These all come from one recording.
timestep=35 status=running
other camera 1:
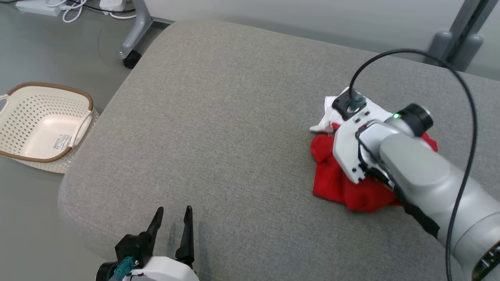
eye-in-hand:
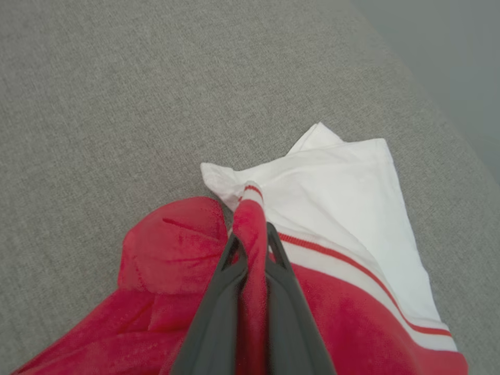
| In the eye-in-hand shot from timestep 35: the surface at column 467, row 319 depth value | 151 mm. |
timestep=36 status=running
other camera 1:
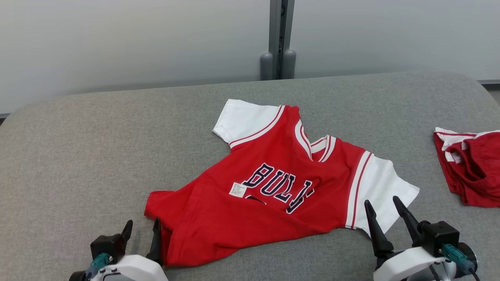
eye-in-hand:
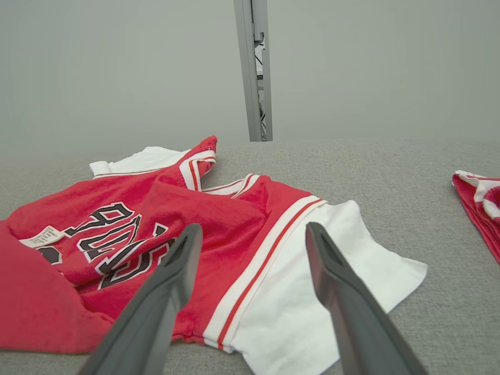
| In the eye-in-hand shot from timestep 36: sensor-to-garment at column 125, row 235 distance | 229 mm. |
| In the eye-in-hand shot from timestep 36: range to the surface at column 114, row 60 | 662 mm. |
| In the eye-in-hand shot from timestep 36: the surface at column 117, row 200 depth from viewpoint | 267 mm. |
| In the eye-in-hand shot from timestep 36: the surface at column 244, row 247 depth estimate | 202 mm. |
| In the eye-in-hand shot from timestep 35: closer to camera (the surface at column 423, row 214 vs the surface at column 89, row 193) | The surface at column 89, row 193. |
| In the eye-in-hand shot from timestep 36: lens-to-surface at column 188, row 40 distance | 625 mm. |
